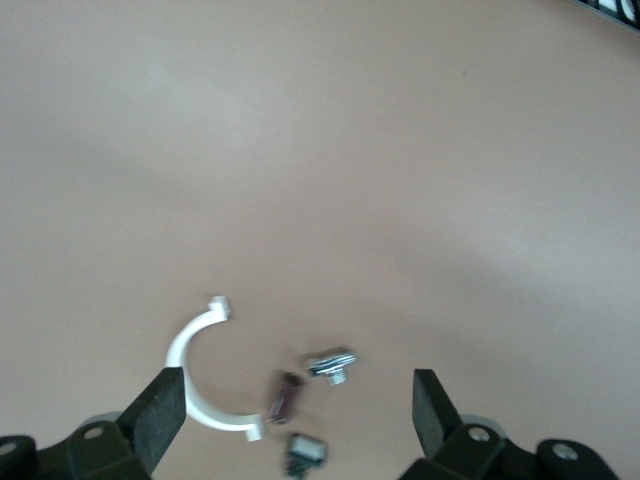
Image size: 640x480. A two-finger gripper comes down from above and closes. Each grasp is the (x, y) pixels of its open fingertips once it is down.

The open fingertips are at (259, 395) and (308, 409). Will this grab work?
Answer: Yes

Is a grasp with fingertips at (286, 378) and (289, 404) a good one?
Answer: No

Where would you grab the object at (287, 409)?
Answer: [[270, 390], [302, 401]]

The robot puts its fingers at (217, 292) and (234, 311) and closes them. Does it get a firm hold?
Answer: No

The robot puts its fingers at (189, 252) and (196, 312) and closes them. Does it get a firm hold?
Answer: No

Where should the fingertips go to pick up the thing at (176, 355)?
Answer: [[185, 316], [205, 334]]

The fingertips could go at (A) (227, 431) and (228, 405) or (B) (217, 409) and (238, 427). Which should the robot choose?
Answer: A

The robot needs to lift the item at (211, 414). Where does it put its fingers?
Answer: [[225, 400], [227, 434]]

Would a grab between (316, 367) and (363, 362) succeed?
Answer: No

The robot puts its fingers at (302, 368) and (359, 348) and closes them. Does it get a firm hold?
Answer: Yes

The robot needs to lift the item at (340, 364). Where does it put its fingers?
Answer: [[327, 347], [338, 386]]

